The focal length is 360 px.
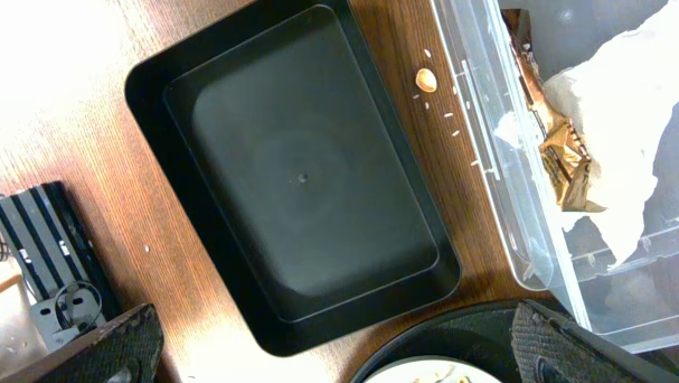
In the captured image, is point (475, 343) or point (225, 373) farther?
point (225, 373)

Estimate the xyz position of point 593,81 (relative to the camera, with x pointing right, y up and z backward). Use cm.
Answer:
(19.7, 8.5, -27.9)

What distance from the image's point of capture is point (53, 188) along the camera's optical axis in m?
0.334

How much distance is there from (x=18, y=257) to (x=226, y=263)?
0.664 feet

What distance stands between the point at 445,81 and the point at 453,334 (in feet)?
0.757

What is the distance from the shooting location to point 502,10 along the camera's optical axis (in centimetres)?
27.0

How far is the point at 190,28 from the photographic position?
307mm

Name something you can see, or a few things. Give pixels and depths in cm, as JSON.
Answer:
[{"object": "loose tan scrap", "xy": [427, 78], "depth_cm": 30.3}, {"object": "flat black tray", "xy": [305, 181], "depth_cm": 32.5}]

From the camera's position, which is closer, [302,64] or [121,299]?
[302,64]

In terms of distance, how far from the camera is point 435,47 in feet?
0.978

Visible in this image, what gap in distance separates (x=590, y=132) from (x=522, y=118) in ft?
0.342

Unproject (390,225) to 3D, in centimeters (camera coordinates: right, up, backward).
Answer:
(4.7, -3.1, -32.9)

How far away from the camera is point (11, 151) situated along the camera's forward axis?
1.110 ft

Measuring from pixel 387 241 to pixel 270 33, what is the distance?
0.207 meters

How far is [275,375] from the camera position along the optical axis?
36.7 centimetres

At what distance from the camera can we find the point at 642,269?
0.309 metres

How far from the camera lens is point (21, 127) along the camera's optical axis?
333 mm

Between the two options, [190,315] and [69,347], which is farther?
[190,315]
